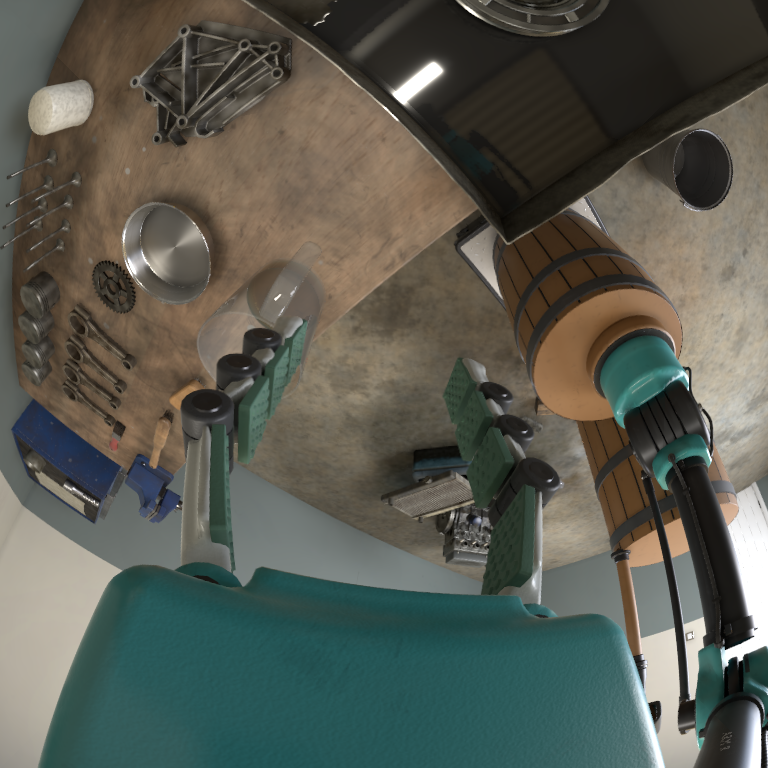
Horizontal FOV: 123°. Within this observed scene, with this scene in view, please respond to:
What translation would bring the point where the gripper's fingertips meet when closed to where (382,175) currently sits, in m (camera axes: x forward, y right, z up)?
(0.191, 0.001, 0.221)

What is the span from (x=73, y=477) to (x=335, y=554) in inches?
87.31

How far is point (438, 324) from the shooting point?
4.905 feet

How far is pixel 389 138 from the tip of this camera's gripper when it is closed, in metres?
0.30

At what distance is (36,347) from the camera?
1.733 ft

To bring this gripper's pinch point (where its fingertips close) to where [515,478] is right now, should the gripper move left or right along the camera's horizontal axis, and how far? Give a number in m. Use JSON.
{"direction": "right", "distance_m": 0.042}

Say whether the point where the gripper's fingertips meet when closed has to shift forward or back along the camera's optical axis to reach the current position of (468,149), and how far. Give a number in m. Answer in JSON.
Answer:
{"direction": "forward", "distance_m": 0.150}

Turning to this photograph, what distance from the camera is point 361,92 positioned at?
0.910 feet

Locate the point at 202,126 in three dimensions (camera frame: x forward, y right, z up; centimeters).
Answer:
(29.3, -20.4, 28.9)

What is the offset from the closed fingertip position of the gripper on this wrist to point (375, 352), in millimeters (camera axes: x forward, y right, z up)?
(1487, -36, 141)

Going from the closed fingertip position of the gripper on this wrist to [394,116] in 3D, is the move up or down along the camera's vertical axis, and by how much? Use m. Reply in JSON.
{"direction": "up", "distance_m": 0.227}

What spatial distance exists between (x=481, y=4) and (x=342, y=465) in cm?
233.7

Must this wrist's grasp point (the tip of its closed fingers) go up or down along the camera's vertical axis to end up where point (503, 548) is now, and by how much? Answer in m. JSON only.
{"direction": "down", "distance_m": 0.047}

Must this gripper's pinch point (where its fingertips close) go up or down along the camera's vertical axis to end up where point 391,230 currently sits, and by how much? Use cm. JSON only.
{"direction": "up", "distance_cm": 17.2}

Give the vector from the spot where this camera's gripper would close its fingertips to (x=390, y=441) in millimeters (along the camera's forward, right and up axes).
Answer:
(1929, 41, -340)

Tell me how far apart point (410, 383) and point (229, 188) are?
1.44 meters

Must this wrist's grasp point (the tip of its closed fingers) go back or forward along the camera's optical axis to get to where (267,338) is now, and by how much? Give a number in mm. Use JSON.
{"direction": "back", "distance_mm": 24}

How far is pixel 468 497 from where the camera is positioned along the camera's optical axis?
200.3cm

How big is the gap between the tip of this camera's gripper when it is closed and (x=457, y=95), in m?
0.31

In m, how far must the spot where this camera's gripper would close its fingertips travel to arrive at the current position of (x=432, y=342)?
1.44
